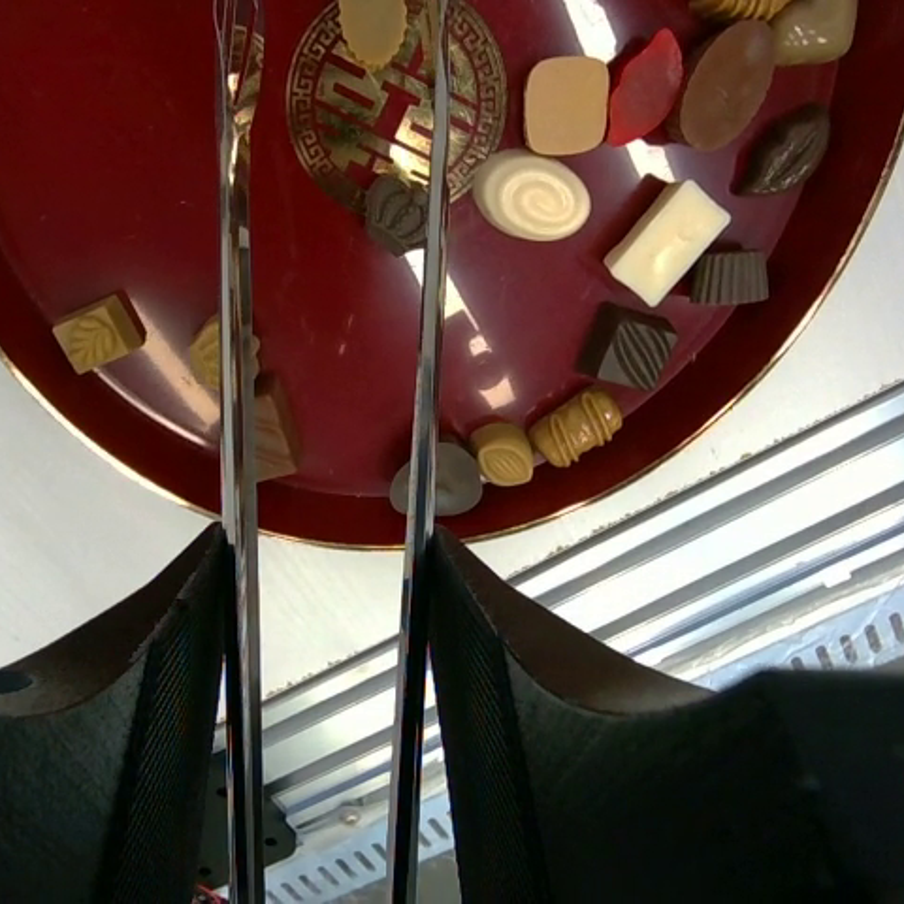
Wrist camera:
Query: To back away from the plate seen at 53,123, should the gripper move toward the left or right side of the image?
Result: Right
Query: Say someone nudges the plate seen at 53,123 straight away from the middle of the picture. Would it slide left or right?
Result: Left
